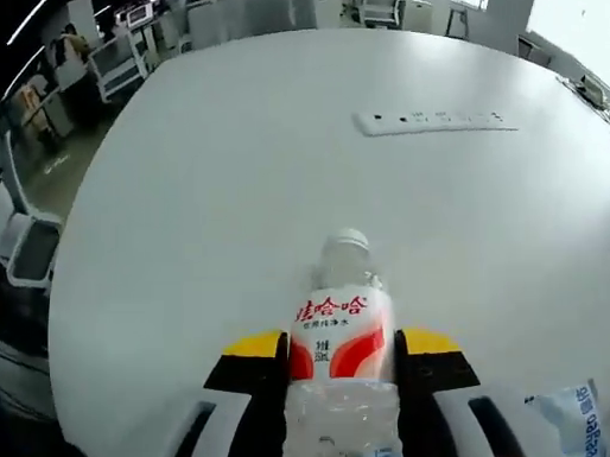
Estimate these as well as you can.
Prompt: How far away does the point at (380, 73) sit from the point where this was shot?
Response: About 0.373 m

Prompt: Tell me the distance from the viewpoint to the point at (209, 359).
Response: About 0.157 m

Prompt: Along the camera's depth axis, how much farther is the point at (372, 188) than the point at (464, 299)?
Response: About 0.065 m

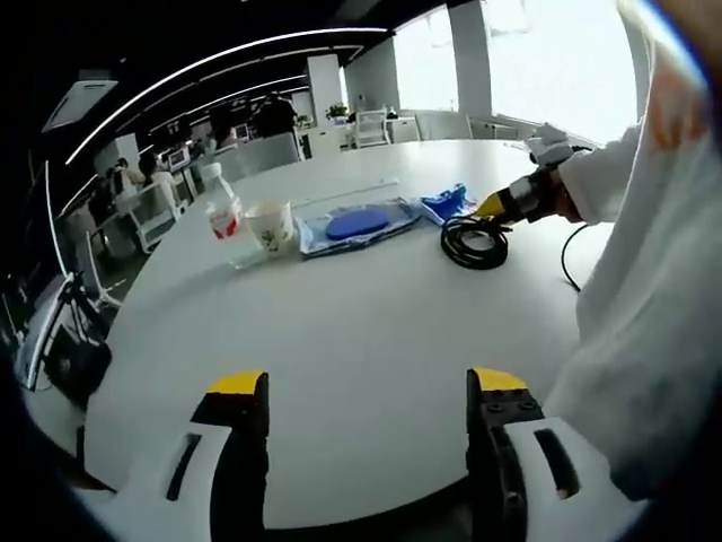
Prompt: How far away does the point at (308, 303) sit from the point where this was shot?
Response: About 0.282 m

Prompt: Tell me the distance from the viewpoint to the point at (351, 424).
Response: About 0.165 m

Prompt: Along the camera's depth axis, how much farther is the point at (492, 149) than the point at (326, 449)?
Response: About 0.814 m

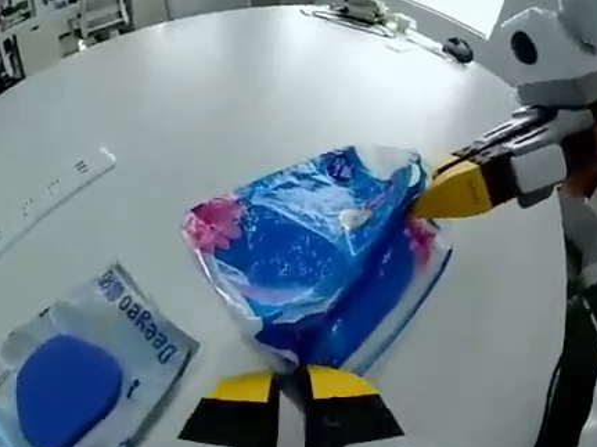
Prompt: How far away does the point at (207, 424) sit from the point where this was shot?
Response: About 0.067 m

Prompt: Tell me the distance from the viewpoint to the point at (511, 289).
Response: About 0.272 m

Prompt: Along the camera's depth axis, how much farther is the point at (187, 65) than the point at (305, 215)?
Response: About 0.329 m

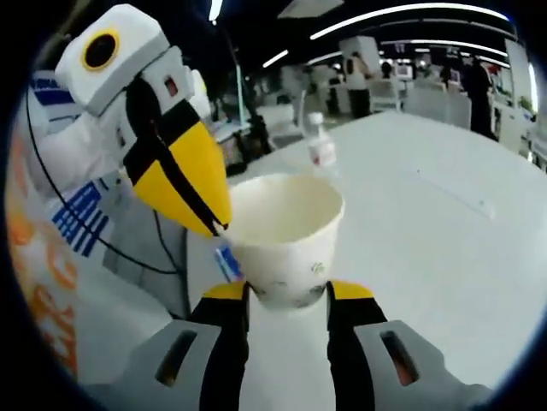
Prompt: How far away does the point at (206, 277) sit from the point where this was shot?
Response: About 0.304 m

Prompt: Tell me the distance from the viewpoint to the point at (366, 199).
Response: About 0.353 m

